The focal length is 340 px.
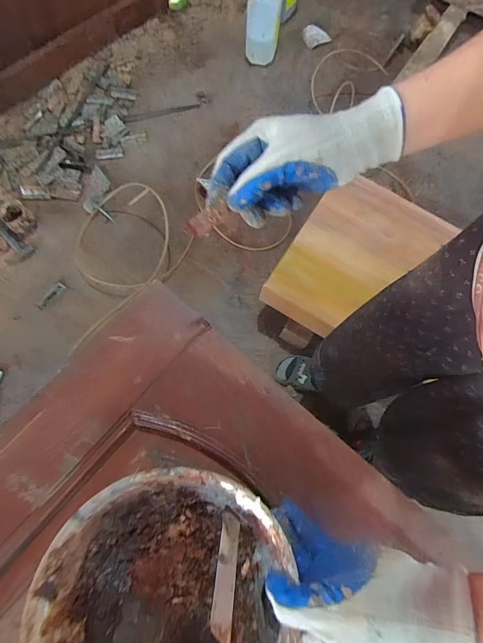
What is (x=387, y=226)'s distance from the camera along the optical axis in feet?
3.427

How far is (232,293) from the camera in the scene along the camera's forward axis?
1.229 m

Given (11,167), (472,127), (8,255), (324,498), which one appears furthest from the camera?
(11,167)

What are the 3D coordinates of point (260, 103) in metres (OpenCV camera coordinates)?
(0.082, -0.919, 1.419)

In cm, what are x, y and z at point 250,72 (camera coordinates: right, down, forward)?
(4.1, -111.8, 151.4)

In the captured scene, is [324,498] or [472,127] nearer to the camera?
[472,127]

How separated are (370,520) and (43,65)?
6.428 feet

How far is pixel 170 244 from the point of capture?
1.301 meters

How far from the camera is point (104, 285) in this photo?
117.1 centimetres

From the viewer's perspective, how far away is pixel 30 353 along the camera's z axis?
3.545 ft

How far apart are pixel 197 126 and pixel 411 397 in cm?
133.1

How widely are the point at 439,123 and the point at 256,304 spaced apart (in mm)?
942

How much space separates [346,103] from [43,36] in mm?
1312

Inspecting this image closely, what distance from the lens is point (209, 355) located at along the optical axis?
15.45 inches

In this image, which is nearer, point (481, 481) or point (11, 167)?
point (481, 481)

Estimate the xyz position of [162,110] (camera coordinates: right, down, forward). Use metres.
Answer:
(-0.346, -0.927, 1.480)

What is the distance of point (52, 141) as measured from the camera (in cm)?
134.1

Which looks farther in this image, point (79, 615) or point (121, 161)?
point (121, 161)

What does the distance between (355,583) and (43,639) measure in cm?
24.9

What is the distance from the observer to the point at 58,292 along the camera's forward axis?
1.177 meters

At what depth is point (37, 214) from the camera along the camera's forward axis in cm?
125.8

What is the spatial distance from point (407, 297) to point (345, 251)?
22.36 inches

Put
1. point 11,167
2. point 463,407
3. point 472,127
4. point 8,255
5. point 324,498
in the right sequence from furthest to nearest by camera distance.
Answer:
point 11,167 → point 8,255 → point 463,407 → point 324,498 → point 472,127
